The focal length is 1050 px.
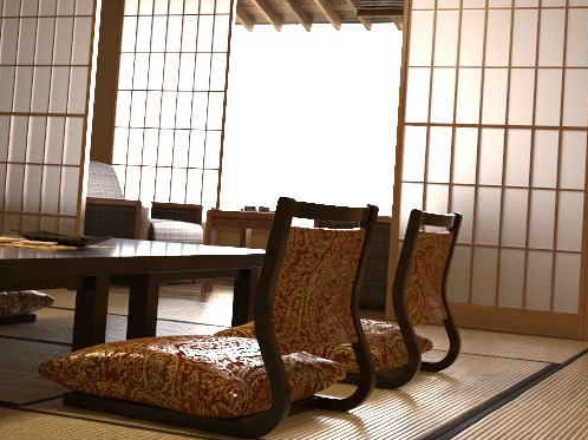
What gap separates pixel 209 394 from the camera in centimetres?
239

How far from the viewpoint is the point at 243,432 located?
2.38 metres

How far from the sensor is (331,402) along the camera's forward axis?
2.77m

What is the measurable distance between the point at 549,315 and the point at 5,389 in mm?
2949

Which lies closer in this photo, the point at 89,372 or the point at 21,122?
the point at 89,372

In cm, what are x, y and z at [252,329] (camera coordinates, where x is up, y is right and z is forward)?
(-35, -13, 336)

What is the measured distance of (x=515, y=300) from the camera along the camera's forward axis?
8.00 metres

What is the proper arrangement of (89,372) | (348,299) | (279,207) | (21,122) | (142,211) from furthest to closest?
(21,122)
(142,211)
(348,299)
(89,372)
(279,207)

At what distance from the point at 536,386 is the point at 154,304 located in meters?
1.26

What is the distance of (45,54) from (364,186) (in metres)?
5.04

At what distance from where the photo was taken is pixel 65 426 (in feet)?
7.88

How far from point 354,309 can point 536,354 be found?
1741 millimetres

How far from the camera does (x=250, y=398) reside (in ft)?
8.00

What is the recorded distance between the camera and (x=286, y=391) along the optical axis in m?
2.33

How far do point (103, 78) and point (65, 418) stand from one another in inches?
231

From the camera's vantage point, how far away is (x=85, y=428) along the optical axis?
239 cm

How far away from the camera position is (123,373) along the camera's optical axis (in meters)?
2.52

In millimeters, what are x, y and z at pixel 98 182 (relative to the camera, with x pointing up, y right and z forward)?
(254, -1298, 7013)

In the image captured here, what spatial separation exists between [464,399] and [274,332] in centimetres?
90

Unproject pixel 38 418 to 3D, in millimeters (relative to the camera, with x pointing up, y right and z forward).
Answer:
(-455, -587, 2465)

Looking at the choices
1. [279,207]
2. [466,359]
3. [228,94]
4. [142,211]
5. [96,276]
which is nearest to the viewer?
[279,207]

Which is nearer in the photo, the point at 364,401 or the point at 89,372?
the point at 89,372
